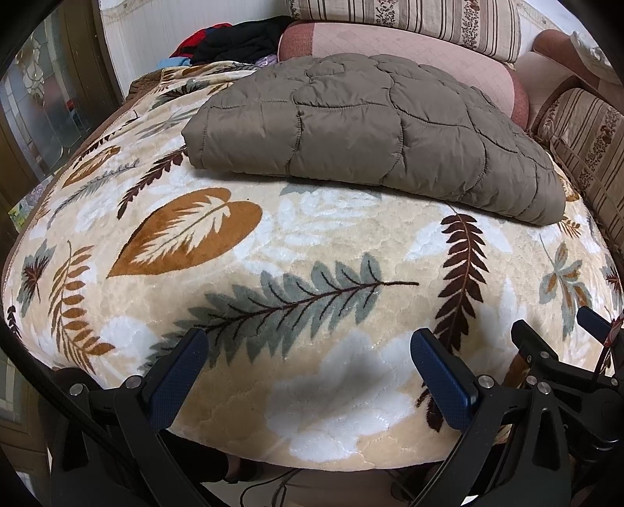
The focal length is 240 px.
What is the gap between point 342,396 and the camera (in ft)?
0.480

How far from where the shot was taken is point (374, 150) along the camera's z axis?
202 millimetres

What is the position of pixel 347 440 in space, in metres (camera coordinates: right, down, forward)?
(0.025, 0.125, 0.131)

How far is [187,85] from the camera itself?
447 mm

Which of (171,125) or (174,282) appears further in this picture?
(171,125)

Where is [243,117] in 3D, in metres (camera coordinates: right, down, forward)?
(-0.064, -0.137, 0.195)

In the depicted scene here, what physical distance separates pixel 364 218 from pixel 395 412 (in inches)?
6.88

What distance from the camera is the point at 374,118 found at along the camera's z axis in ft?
0.618

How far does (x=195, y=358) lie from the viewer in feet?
0.284

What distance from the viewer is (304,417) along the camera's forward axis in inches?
5.50

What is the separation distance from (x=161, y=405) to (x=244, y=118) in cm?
23.0

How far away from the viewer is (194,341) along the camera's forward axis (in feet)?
0.288

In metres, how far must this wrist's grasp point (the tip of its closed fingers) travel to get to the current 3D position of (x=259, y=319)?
0.057

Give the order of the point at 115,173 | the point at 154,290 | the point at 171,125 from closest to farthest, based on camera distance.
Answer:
the point at 154,290 → the point at 115,173 → the point at 171,125

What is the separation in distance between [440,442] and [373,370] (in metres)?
0.085

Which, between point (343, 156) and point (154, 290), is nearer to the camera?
point (154, 290)

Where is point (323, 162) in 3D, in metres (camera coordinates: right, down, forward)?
(0.013, -0.095, 0.218)

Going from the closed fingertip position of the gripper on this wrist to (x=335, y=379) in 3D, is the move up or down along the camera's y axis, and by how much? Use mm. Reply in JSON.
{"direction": "down", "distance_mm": 48}

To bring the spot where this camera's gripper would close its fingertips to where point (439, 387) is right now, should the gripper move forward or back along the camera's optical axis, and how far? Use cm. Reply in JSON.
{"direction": "back", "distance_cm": 5.5}

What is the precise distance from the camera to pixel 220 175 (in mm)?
270

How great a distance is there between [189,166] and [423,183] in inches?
11.38

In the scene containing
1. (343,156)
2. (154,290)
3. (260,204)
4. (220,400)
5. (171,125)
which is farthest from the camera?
(171,125)

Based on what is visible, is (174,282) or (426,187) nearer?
(174,282)

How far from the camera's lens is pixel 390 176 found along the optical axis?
221 millimetres

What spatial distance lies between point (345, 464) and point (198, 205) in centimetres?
27.8

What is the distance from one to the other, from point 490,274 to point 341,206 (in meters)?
0.170

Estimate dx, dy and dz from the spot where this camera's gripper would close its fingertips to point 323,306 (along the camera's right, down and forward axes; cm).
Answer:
(1.0, 0.0, 4.7)
